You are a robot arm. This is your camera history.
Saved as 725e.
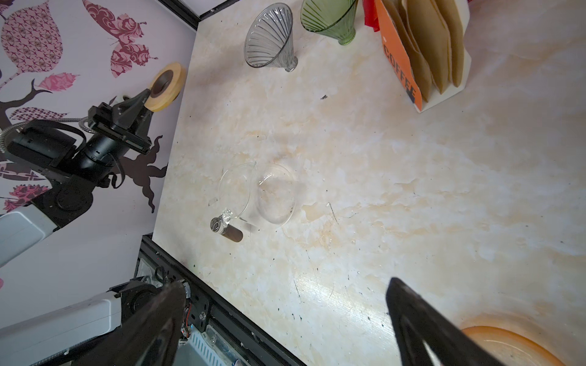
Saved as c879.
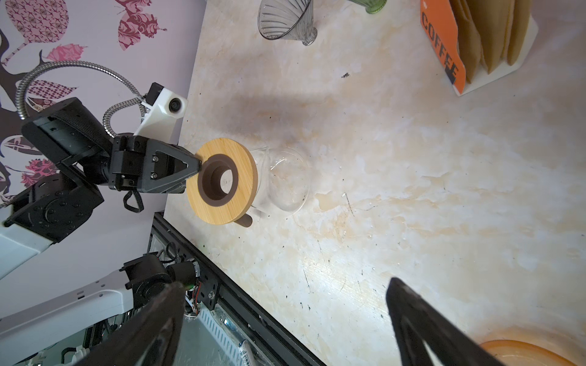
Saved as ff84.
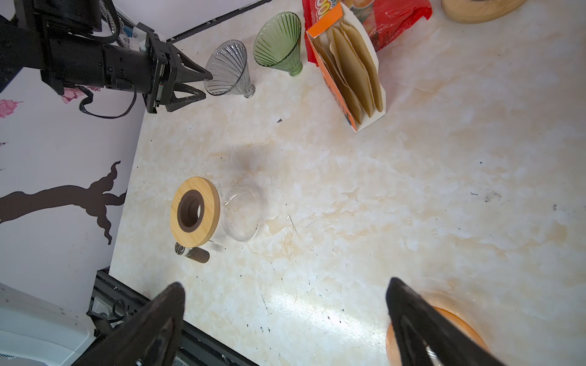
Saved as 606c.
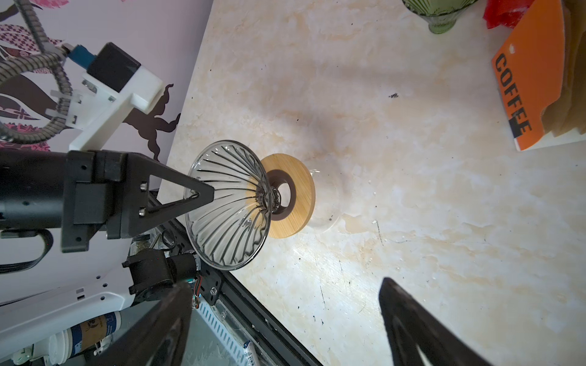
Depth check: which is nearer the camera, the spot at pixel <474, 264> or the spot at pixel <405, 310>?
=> I'd say the spot at pixel <405, 310>.
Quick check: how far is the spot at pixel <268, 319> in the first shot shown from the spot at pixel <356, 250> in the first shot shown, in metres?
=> Roughly 0.207 m.
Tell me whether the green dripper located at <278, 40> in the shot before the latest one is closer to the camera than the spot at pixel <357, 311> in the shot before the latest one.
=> no
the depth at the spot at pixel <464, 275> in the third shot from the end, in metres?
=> It's about 0.222 m away.
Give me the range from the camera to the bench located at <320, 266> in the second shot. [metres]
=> Its depth is about 0.326 m.
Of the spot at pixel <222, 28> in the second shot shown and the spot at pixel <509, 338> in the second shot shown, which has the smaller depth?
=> I'd say the spot at pixel <509, 338> in the second shot shown.
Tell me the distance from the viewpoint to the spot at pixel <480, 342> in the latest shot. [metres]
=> I'd say 0.240 m.
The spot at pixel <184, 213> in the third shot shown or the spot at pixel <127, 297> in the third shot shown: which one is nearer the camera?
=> The spot at pixel <184, 213> in the third shot shown is closest.
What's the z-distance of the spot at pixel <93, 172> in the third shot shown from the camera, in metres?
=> 0.630 m.
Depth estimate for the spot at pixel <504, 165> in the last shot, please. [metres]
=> Looks like 0.242 m.
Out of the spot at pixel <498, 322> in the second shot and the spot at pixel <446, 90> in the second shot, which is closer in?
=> The spot at pixel <498, 322> in the second shot is in front.
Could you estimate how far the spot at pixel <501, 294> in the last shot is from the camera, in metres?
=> I'd estimate 0.234 m.
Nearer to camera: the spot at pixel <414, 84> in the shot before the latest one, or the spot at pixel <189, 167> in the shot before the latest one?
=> Should be the spot at pixel <414, 84> in the shot before the latest one.
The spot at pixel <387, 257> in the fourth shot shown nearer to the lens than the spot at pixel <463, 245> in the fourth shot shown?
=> no
